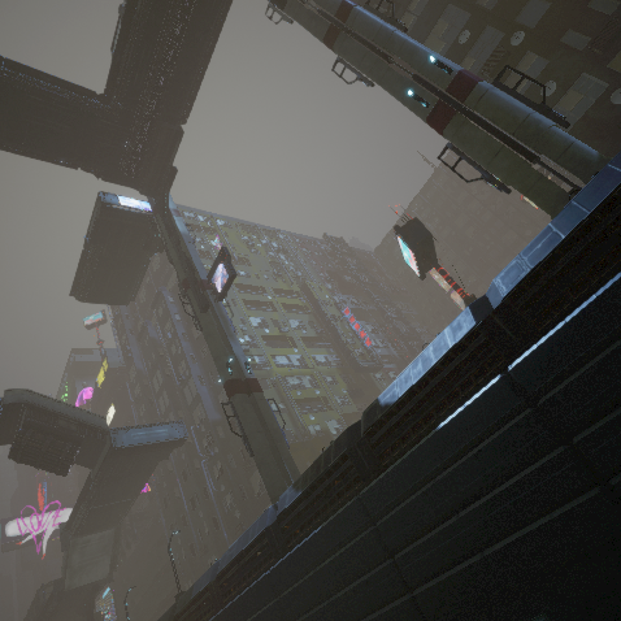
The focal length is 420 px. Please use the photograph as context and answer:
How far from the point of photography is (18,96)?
2584cm

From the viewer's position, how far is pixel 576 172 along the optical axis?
12.8 meters

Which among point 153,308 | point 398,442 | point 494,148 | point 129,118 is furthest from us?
point 153,308

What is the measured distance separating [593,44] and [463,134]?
896 cm

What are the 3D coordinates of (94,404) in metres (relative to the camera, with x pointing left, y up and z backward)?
(36.79, -16.12, -69.67)

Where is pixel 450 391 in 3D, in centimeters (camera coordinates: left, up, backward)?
(-372, -219, -1110)

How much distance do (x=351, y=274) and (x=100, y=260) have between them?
41.9 m

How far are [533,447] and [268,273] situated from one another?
51847mm

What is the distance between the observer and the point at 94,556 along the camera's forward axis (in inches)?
1671

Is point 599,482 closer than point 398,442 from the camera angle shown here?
Yes

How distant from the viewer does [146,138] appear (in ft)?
99.7

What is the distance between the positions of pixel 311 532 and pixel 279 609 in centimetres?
330

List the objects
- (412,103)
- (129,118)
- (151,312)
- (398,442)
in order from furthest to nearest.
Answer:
(151,312) → (129,118) → (412,103) → (398,442)

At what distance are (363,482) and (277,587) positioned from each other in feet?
19.6

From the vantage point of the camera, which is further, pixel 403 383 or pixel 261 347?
pixel 261 347

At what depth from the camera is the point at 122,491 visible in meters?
37.3

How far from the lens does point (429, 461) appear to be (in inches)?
429

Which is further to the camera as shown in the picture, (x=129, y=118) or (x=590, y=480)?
(x=129, y=118)

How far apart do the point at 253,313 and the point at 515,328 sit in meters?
41.9

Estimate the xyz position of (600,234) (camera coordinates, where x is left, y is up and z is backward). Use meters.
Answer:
(-6.22, 1.61, -9.06)

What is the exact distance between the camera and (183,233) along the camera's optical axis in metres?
33.3

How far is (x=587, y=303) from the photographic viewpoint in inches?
337

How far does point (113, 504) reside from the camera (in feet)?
126
